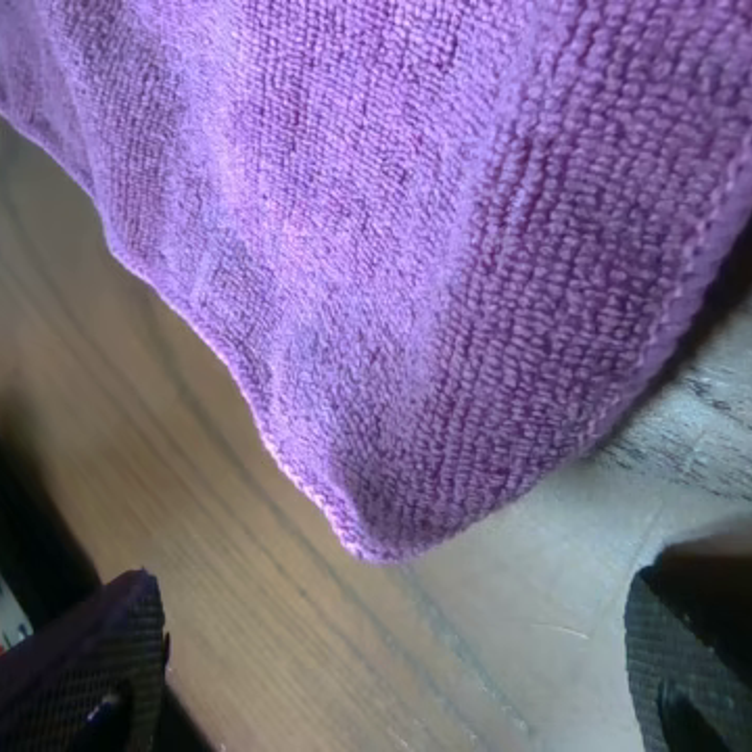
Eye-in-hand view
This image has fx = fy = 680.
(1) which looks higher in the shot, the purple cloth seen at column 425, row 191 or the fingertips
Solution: the purple cloth seen at column 425, row 191
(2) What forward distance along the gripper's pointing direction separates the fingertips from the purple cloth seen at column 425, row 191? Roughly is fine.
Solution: 0.03 m
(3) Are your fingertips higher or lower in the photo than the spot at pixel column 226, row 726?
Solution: higher
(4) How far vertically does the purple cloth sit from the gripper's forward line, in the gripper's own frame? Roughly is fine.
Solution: up by 0.05 m
